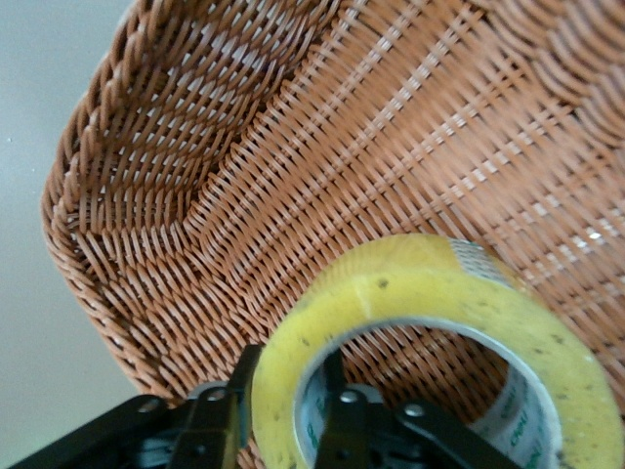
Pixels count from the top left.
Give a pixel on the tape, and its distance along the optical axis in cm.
[409, 282], 10 centimetres
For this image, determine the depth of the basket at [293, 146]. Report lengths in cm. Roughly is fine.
The depth of the basket at [293, 146] is 18 centimetres.
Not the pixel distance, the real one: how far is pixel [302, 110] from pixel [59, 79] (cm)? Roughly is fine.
Taking depth into account, pixel [302, 110] and pixel [59, 79] are 19 centimetres apart.
